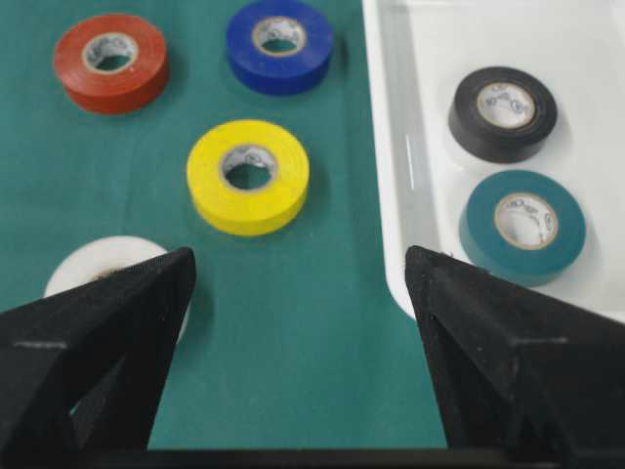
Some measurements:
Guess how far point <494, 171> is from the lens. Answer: Approx. 0.409m.
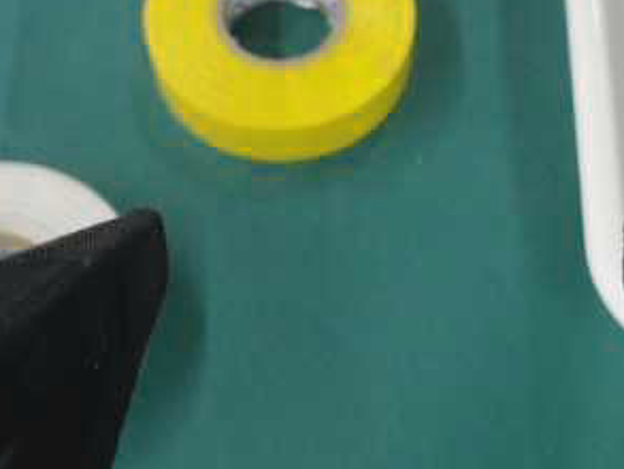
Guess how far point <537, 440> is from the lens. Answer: Approx. 0.344m.
